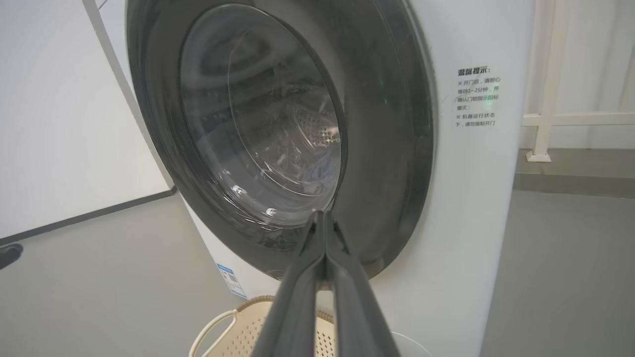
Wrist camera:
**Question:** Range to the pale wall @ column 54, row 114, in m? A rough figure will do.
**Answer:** Around 1.12 metres.

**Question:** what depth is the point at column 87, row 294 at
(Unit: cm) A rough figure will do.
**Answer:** Around 76 centimetres.

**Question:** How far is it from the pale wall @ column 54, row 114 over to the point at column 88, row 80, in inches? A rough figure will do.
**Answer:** Around 9 inches.

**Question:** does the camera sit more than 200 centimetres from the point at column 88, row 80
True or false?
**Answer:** False.

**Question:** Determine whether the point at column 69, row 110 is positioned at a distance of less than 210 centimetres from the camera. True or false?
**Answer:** True.

